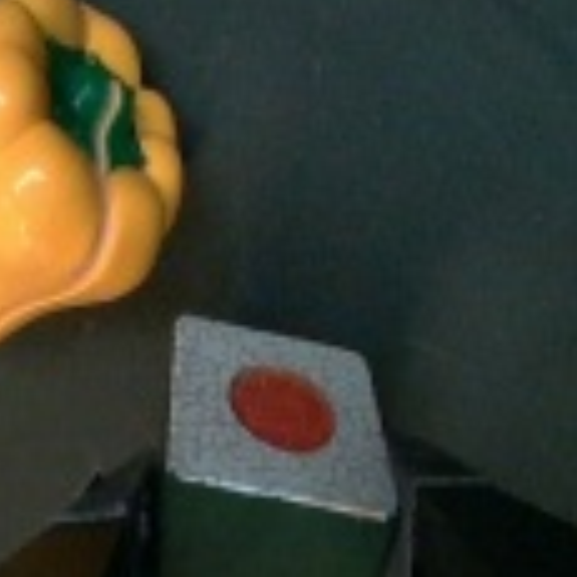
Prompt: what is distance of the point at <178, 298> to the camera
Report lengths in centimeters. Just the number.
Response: 17.6

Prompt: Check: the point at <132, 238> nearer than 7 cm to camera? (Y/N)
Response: N.

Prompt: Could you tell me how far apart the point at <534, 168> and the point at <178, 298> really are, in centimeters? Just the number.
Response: 7.7

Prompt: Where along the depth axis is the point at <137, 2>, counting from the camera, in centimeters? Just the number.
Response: 16.4

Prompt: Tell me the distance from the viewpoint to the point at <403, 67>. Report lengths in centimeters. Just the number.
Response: 16.2

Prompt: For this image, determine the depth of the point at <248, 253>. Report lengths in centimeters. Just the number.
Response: 17.2

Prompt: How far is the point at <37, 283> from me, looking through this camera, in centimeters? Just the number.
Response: 14.6

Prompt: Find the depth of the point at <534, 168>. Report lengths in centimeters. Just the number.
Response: 16.4

